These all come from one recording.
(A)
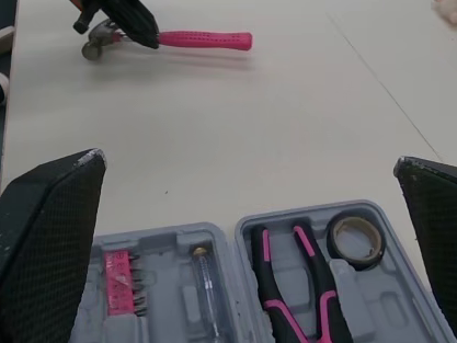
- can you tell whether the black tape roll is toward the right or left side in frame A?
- right
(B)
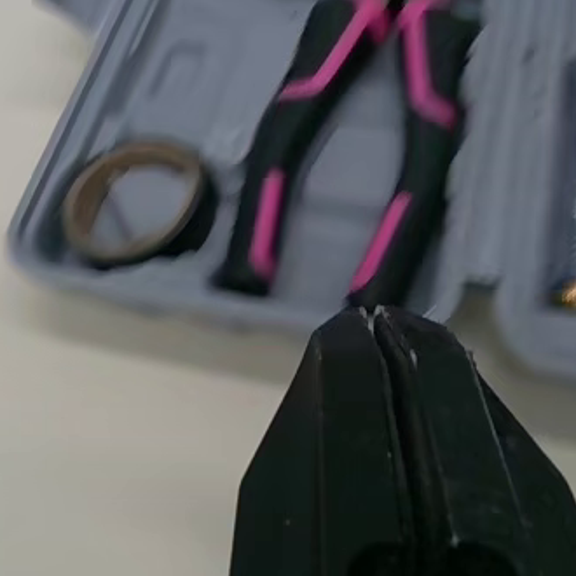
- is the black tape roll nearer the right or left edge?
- left
